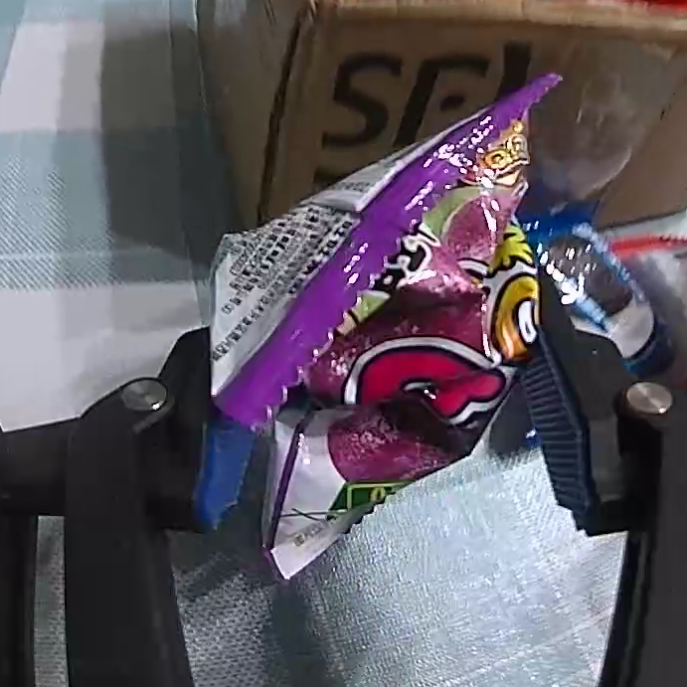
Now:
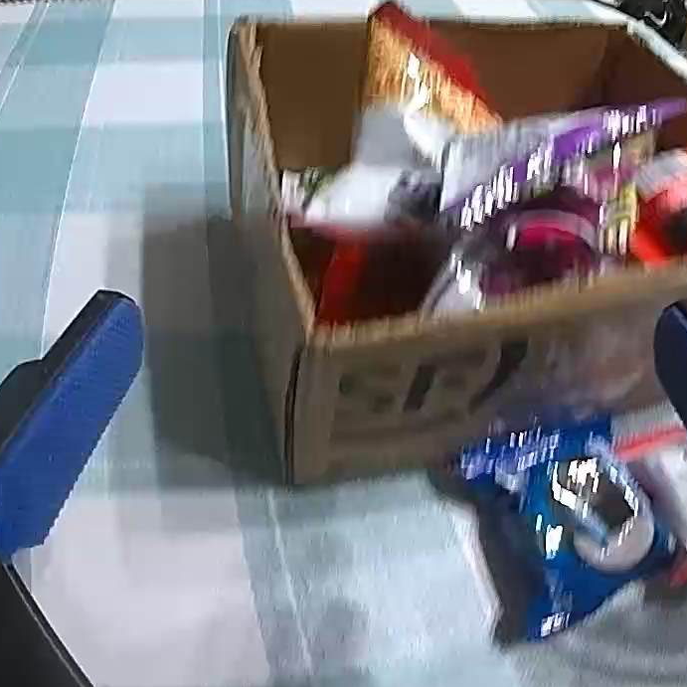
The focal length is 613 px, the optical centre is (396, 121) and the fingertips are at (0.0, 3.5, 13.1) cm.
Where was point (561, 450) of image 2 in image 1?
[547, 233]
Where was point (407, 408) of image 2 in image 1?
[401, 133]
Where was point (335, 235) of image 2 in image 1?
out of view
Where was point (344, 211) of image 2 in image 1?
out of view
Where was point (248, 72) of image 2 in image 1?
out of view
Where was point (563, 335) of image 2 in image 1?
[562, 65]
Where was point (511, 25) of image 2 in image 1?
out of view
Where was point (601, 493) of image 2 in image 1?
[595, 278]
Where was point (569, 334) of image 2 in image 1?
[568, 65]
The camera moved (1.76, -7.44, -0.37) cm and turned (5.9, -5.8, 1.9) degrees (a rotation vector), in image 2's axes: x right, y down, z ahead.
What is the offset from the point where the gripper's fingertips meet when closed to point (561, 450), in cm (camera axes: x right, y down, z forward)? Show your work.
Match in image 1: (547, 233)
Lens distortion: too large to triangulate
Estimated depth ≈ 23.8 cm
Right of the camera ≈ 7.4 cm
Down from the camera ≈ 14.7 cm
From the fingertips = (right, down, depth) − fingertips = (7.4, 14.7, 23.8) − (0.0, 3.5, 13.1) = (7.4, 11.2, 10.7) cm
Would the fingertips close on that exact spot? no
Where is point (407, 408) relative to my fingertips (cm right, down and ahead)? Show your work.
Match in image 1: (401, 133)
Lens distortion: too large to triangulate
Estimated depth ≈ 19.8 cm
Right of the camera ≈ 0.4 cm
Down from the camera ≈ 10.0 cm
From the fingertips = (right, down, depth) − fingertips = (0.4, 10.0, 19.8) − (0.0, 3.5, 13.1) = (0.4, 6.5, 6.7) cm
Would the fingertips close on that exact spot? no
